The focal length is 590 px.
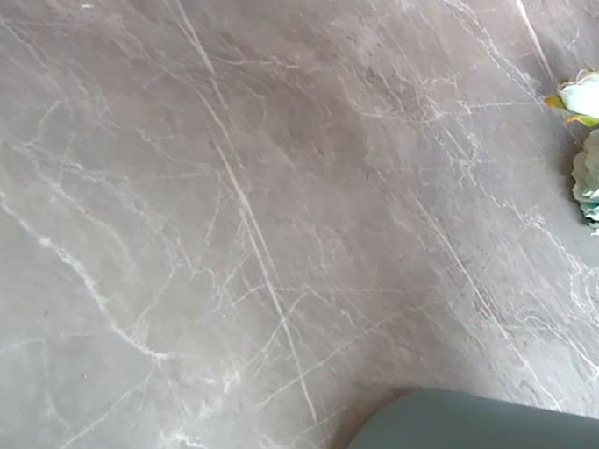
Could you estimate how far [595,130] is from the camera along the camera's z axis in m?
0.337

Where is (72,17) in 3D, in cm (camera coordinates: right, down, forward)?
(-8.8, -8.1, 26.7)

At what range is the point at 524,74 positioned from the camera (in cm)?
33.5

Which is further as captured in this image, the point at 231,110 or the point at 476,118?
the point at 476,118

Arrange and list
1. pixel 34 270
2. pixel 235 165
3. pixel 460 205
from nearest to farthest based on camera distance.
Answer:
pixel 34 270
pixel 235 165
pixel 460 205

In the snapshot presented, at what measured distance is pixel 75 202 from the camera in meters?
0.256

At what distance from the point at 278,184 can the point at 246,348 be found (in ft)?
0.223

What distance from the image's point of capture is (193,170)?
0.270 m

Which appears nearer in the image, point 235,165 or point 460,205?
point 235,165

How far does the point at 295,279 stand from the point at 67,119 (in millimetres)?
108

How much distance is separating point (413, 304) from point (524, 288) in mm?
69

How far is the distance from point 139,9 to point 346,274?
0.466 feet

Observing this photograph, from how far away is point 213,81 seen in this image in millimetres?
279

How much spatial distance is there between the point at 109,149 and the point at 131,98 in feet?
0.073

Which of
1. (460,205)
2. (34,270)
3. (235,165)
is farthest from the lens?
(460,205)

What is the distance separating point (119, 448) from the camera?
247mm

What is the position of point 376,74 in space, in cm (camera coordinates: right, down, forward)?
(4.1, -7.4, 30.5)

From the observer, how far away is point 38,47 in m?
0.261

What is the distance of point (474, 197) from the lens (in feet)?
1.015

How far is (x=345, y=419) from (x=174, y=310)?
85mm

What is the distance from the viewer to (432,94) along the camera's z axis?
0.313 meters

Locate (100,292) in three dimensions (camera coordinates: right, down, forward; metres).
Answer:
(-0.071, 0.023, 0.254)

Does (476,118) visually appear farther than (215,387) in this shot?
Yes
